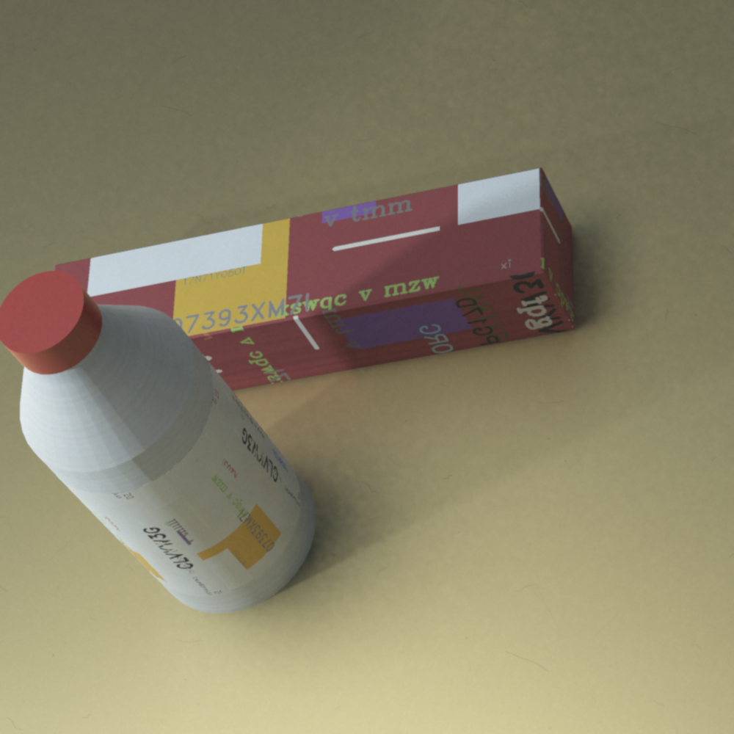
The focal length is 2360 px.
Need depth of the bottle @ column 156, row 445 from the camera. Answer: About 74.8 cm
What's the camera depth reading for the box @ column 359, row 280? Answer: About 83.8 cm
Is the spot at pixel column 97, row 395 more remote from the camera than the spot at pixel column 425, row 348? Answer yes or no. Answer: No
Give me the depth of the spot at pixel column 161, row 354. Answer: About 75.0 cm
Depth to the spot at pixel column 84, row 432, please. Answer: About 74.3 cm
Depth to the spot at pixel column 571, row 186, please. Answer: About 87.7 cm
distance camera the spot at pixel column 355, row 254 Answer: About 84.5 cm
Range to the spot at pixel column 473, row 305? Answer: About 83.1 cm
